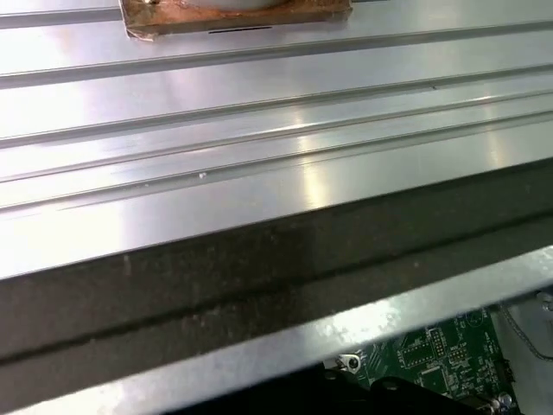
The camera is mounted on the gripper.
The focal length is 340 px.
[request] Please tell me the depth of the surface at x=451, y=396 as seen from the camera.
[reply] 199 millimetres
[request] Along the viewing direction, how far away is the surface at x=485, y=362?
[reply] 207 millimetres
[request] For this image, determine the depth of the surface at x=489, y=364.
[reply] 207 millimetres
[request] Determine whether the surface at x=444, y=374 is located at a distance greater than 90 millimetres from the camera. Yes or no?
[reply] yes
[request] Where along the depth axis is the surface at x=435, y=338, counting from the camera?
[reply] 203 millimetres
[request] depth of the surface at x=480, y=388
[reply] 203 millimetres
